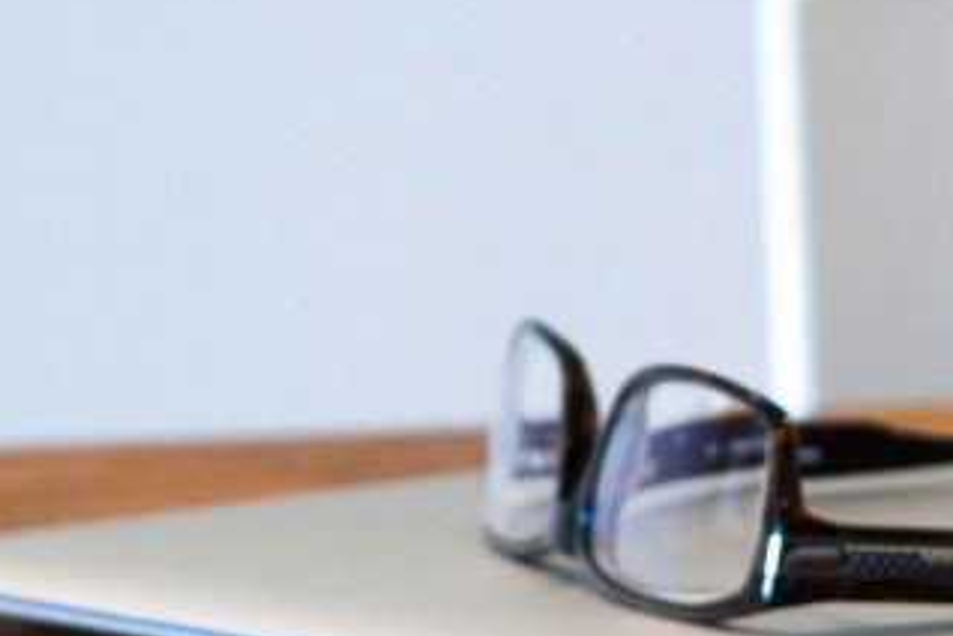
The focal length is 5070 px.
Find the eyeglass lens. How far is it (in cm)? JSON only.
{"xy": [681, 493], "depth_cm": 80.7}
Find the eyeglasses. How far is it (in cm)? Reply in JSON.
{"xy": [762, 538], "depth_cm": 76.9}
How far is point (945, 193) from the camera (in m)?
1.621
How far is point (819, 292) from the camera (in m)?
1.599
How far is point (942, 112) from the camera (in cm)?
162.1
